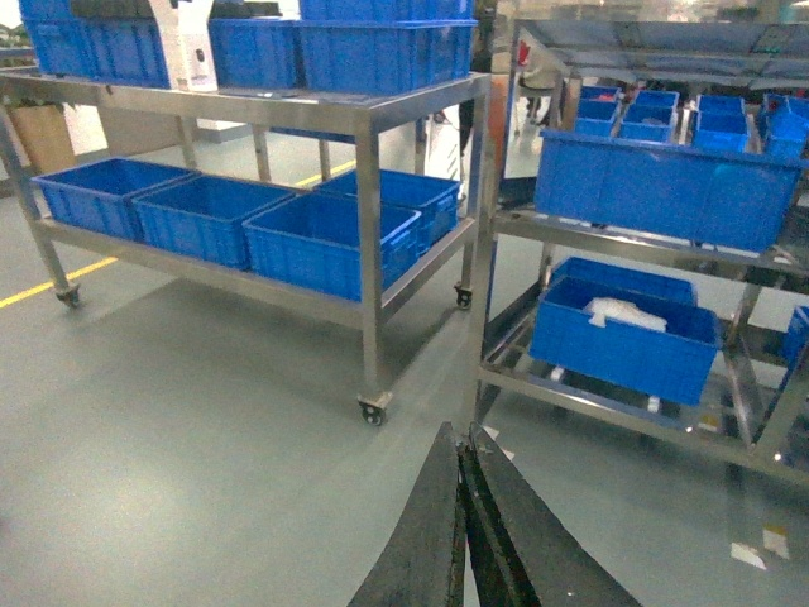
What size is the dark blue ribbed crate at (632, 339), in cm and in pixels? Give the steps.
Actual size ~ 41.0 cm
Edge pixels: (537, 314), (711, 361)
Size in the image = sqrt((711 - 537)**2 + (361 - 314)**2) = 180 px
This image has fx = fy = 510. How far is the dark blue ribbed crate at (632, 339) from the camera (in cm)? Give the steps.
Distance = focal length * actual size / size in the image = 510 * 41.0 / 180 = 116.2 cm
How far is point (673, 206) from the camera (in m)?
1.003
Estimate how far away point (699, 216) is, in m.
0.986
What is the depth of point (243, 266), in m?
1.534
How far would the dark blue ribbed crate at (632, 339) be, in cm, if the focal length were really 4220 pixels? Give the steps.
Distance = focal length * actual size / size in the image = 4220 * 41.0 / 180 = 961.2 cm
